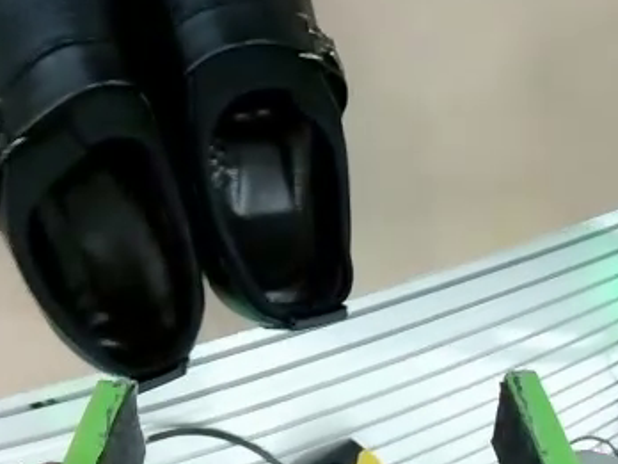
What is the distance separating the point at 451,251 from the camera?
0.40m

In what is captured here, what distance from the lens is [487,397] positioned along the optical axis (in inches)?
25.13

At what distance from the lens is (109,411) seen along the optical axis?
0.12m

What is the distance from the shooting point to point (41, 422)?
47.3 centimetres

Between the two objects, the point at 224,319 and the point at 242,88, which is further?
the point at 224,319

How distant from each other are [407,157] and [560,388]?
1.441ft

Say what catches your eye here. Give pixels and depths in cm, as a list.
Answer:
- white slatted panel (466, 329): 60.4 cm
- tan table (554, 43): 38.9 cm

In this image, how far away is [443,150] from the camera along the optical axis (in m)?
0.38

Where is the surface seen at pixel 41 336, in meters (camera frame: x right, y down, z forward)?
(-0.142, 0.056, 0.321)

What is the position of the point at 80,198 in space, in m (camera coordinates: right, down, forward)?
(-0.087, -0.013, 0.236)

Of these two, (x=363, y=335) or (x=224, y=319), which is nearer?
(x=224, y=319)

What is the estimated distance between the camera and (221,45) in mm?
231

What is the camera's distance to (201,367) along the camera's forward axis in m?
0.52

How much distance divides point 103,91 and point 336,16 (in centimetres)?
16.1

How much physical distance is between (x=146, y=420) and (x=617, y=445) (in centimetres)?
60.5

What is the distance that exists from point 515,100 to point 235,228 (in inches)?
8.60

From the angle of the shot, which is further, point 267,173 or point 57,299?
point 267,173

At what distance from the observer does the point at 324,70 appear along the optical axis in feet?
0.83
